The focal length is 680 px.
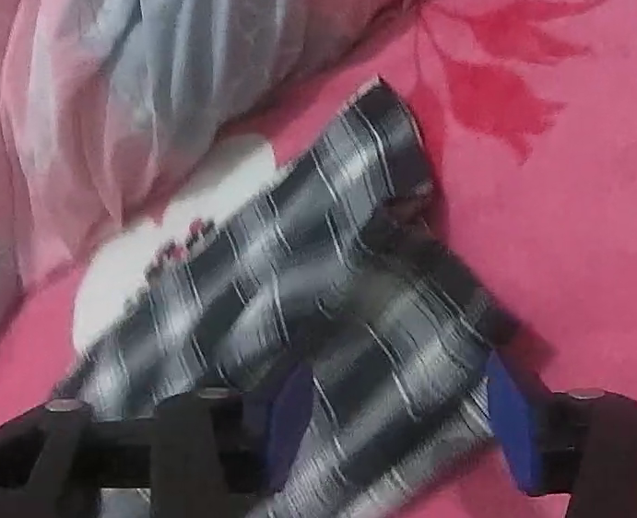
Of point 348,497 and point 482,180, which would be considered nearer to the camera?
point 348,497

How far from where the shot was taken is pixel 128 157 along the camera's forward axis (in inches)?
16.32

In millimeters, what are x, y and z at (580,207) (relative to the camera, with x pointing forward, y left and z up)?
(231, -93, 17)

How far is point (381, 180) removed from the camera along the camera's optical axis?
12.05 inches

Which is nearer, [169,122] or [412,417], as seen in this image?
[412,417]

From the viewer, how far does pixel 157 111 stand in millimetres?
383

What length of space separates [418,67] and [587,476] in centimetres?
29.4

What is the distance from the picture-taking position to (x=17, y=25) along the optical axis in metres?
0.469

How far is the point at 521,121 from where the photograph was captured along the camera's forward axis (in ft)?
0.894

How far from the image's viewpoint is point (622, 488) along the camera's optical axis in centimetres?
7.0

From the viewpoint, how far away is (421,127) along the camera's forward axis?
31.5 centimetres

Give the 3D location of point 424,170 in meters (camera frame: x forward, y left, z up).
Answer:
(0.292, -0.045, 0.038)

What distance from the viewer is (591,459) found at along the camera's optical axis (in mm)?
78

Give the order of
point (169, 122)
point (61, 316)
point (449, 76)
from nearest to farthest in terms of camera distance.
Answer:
point (449, 76) → point (169, 122) → point (61, 316)

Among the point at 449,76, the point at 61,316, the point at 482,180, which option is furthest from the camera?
the point at 61,316

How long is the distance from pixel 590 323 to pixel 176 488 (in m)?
0.166

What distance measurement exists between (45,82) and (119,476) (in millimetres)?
363

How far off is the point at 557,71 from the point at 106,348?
0.295 metres

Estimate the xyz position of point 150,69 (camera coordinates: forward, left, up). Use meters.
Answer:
(0.373, 0.097, 0.105)

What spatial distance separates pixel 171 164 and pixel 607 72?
0.889 ft

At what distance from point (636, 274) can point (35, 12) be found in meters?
0.456

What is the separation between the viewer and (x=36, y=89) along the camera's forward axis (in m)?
0.406

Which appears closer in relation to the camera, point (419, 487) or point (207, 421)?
point (207, 421)
